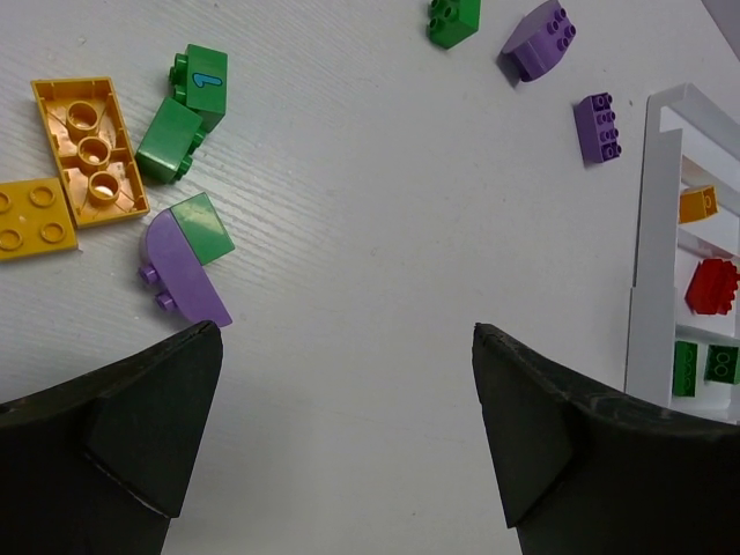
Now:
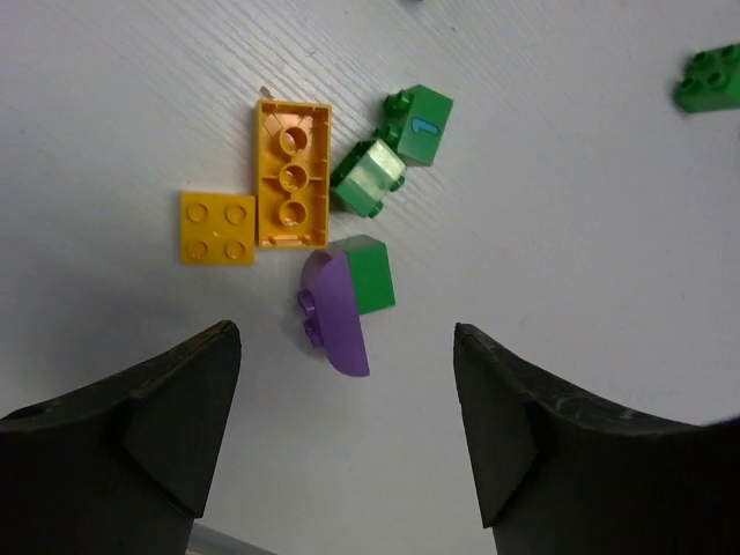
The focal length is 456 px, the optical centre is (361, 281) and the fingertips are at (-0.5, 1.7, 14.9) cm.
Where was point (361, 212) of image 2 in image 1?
[169, 165]
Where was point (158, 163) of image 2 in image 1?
out of view
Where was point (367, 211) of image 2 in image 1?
[175, 163]
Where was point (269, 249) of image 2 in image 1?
[90, 225]
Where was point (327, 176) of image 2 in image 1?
[128, 143]
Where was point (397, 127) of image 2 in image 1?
[182, 86]
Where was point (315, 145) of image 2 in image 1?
[106, 117]
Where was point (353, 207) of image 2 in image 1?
[160, 162]
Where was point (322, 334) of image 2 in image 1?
[171, 294]
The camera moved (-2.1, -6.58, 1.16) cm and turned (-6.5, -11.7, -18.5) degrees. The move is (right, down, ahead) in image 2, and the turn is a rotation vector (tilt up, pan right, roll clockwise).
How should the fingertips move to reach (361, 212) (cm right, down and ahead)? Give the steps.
In image 1: (169, 165)
Lens distortion: small
Without the rotation = (169, 165) rotated by (6.5, 11.7, 18.5) degrees = (317, 76)
Disparity in y = 76 - 212 = -136 px
Pixels from centre = 76 - 281 = -205 px
Depth = (focal length * move down - pixels from centre * move ahead) / disparity = (456 * (-6.58) - (-205) * 1.16) / (-136) = (-3000.48 - (-237.8)) / (-136) = -2762.68 / (-136) = 20.3 cm
Right of the camera = (x - centre x) * depth / focal length = (361 - 361) * 20.3 / 456 = 0.0 cm
Down from the camera = (y - centre y) * depth / focal length = (212 - 281) * 20.3 / 456 = -3.1 cm
Offset = (right, down, depth) - fingertips = (0.0, -3.1, 20.3) - (-0.5, 1.7, 14.9) = (0.5, -4.8, 5.4) cm
If I closed now, would that point be between the fingertips? no
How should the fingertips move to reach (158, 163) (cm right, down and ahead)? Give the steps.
In image 1: out of view, so can't triangulate
Depth ≈ 20.3 cm
Right of the camera = (x - centre x) * depth / focal length = (158 - 361) * 20.3 / 456 = -9.0 cm
Down from the camera = (y - centre y) * depth / focal length = (163 - 281) * 20.3 / 456 = -5.3 cm
Offset = (right, down, depth) - fingertips = (-9.0, -5.3, 20.3) - (-0.5, 1.7, 14.9) = (-8.5, -7.0, 5.4) cm
If I closed now, would that point be between the fingertips? no
